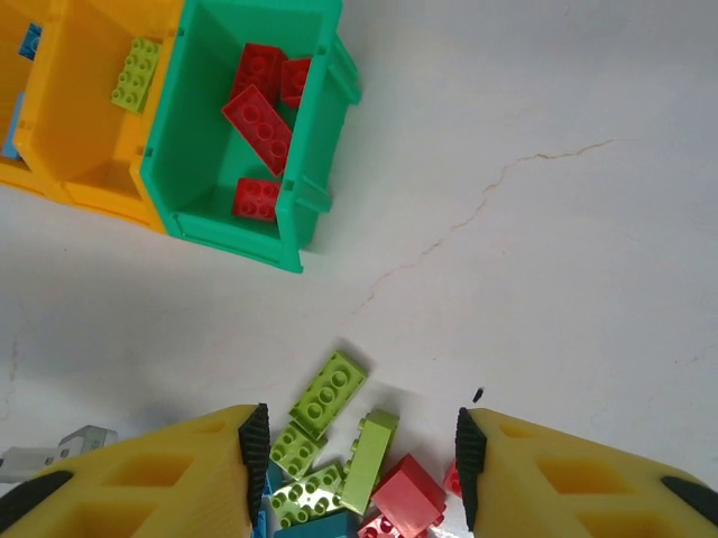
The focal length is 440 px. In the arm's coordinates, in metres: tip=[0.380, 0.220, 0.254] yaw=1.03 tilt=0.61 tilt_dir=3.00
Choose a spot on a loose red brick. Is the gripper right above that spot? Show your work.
Loose red brick: at (406, 493)
Going straight down, the gripper lands at: (447, 342)
Error right in the image ≈ -0.026 m
Error up in the image ≈ -0.098 m
Image right, in the arm's axes = (cos(yaw), sin(yaw)) = (cos(1.03), sin(1.03)) = (0.515, 0.857)
Image up, in the arm's axes = (-sin(yaw), cos(yaw)) = (-0.857, 0.515)
Move = error right * image right + error up * image up = -0.026 * (0.515, 0.857) + (-0.098) * (-0.857, 0.515) = (0.071, -0.073) m
Target = tip + move = (0.380, 0.220) + (0.071, -0.073) = (0.451, 0.147) m
Distance to move = sqrt(0.071^2 + (-0.073)^2) = 0.102 m
Lined up (within 0.02 m)? 0.102 >= 0.02, so no
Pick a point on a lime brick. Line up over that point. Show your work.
Lime brick: at (135, 73)
Going straight down, the gripper lands at: (447, 342)
Error right in the image ≈ -0.267 m
Error up in the image ≈ 0.234 m
Image right, in the arm's axes = (cos(yaw), sin(yaw)) = (cos(1.03), sin(1.03)) = (0.515, 0.857)
Image up, in the arm's axes = (-sin(yaw), cos(yaw)) = (-0.857, 0.515)
Move = error right * image right + error up * image up = -0.267 * (0.515, 0.857) + 0.234 * (-0.857, 0.515) = (-0.338, -0.108) m
Target = tip + move = (0.380, 0.220) + (-0.338, -0.108) = (0.042, 0.112) m
Distance to move = sqrt((-0.338)^2 + (-0.108)^2) = 0.355 m
Already lined up (within 0.02 m)? 0.355 >= 0.02, so no
